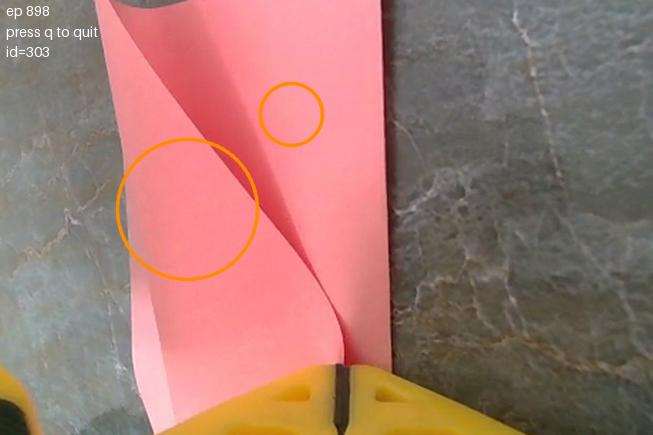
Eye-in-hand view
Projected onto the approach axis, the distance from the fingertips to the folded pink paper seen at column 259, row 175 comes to 0.024 m.
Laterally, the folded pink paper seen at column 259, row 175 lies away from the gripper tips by 0.017 m to the left.
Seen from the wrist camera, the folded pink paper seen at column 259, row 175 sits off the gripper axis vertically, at 0.029 m up.
